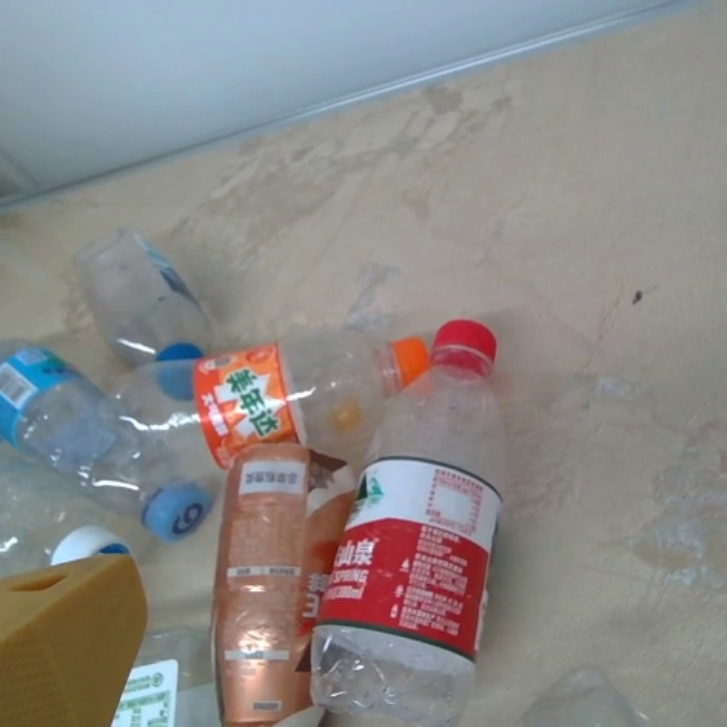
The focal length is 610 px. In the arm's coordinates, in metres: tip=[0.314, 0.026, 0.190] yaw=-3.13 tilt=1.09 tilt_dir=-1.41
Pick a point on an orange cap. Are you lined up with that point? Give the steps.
Orange cap: at (410, 350)
Spot straight below the gripper: (578, 698)
Offset right in the picture ≈ -0.064 m
Offset up in the picture ≈ 0.159 m
Picture right, in the arm's axes = (cos(yaw), sin(yaw)) = (cos(-3.13), sin(-3.13)) = (-1.000, -0.012)
Picture up, in the arm's axes = (-sin(yaw), cos(yaw)) = (0.012, -1.000)
Move = offset right · picture right + offset up · picture up = -0.064 · (-1.000, -0.012) + 0.159 · (0.012, -1.000) = (0.066, -0.158) m
New position = tip + move = (0.314, 0.026) + (0.066, -0.158) = (0.380, -0.132) m
Length of the move = √(0.066² + (-0.158)²) = 0.171 m
Lined up (within 0.02 m)? 0.171 ≥ 0.02, so no
